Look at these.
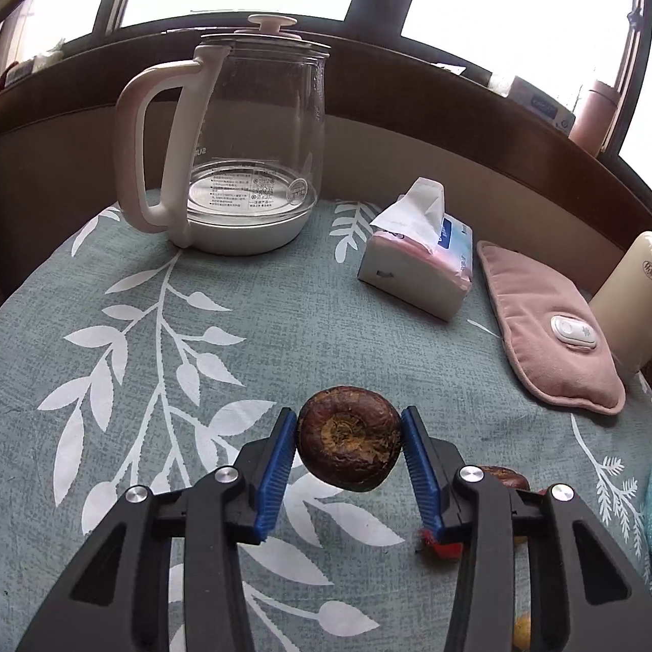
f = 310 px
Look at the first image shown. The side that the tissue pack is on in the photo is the right.
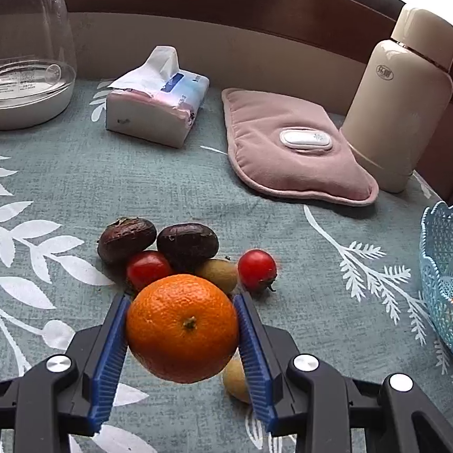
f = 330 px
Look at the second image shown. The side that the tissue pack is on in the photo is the left.
